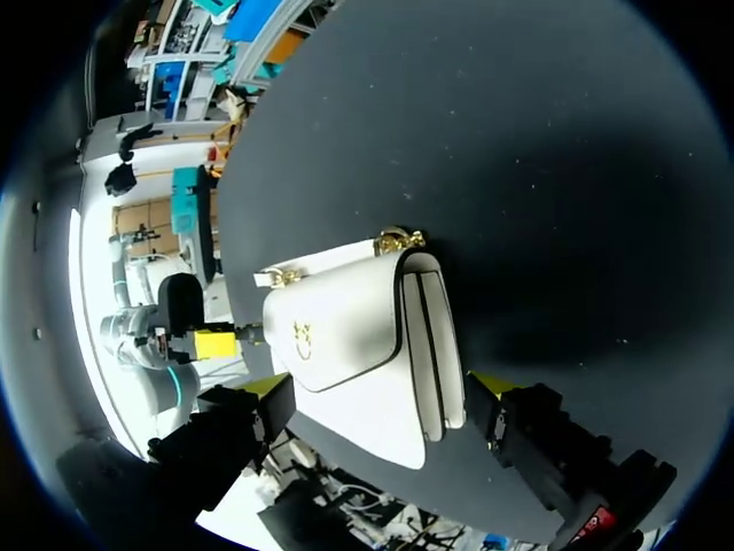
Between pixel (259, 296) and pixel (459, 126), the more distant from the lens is pixel (259, 296).
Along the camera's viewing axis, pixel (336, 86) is 182 mm out.
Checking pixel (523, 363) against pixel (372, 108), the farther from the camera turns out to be pixel (372, 108).
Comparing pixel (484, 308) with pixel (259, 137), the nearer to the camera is pixel (484, 308).
